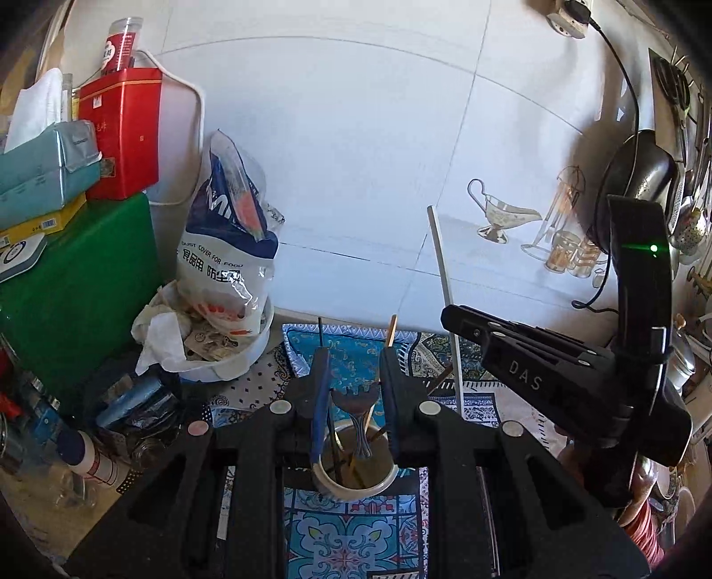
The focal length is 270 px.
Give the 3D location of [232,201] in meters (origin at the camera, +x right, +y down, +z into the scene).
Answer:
(-0.119, -0.082, 0.236)

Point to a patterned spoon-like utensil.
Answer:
[358, 408]

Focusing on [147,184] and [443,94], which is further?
[147,184]

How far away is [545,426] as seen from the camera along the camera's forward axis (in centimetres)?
38.6

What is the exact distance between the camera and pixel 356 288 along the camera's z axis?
42.8cm

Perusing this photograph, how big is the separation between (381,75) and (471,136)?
133mm

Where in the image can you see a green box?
[80, 285]

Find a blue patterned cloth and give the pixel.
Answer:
(352,535)

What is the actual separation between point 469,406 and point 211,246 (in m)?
0.464

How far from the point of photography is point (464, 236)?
36.3 cm

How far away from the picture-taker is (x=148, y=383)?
262mm

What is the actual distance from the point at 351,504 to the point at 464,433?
0.309 meters

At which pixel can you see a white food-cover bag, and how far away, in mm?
(227, 232), 253 mm

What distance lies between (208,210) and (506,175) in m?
0.361

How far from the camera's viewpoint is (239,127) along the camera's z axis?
0.945 ft

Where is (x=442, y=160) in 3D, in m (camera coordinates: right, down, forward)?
(0.108, -0.158, 0.304)

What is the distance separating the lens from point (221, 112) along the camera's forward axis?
27.4cm

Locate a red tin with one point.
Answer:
(127, 134)

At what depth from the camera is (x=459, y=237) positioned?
36.5cm

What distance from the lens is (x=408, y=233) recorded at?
369 millimetres

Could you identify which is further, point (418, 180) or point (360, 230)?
point (360, 230)

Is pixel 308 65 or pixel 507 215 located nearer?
pixel 308 65
